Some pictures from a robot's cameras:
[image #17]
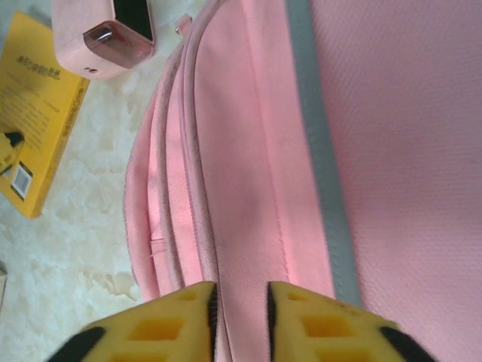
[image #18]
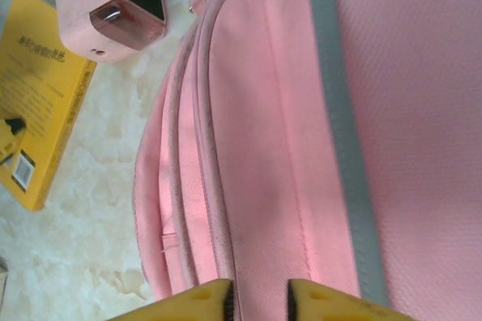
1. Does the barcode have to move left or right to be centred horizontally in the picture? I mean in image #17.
right
